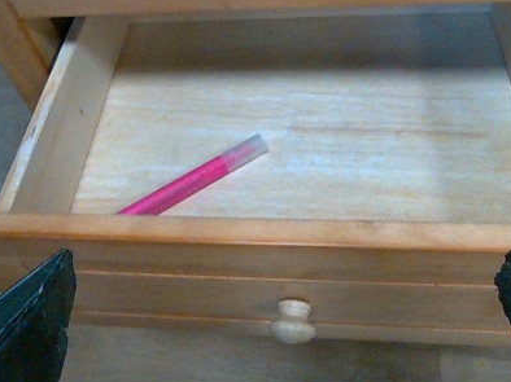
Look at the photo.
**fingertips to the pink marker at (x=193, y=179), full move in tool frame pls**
39 mm left, then 137 mm down, then 236 mm forward

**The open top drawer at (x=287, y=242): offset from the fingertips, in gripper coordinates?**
15 mm right, then 84 mm down, then 104 mm forward

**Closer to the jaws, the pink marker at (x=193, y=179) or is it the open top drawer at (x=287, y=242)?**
the open top drawer

